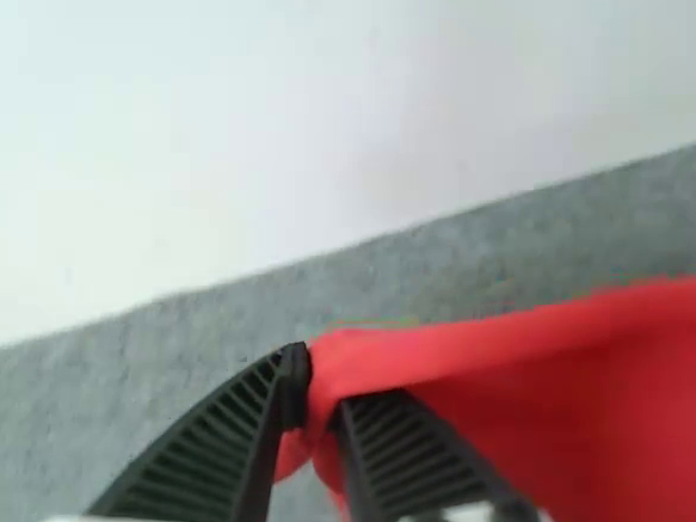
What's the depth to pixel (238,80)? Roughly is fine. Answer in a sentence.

The camera is 24 cm from pixel (238,80).

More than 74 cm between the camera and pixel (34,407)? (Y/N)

N

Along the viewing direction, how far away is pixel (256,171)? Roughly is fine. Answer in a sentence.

The camera is 27 cm from pixel (256,171).

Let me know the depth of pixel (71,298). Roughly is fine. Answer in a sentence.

Its depth is about 32 cm.

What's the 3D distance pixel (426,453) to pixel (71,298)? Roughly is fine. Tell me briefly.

About 29 cm, straight-line.

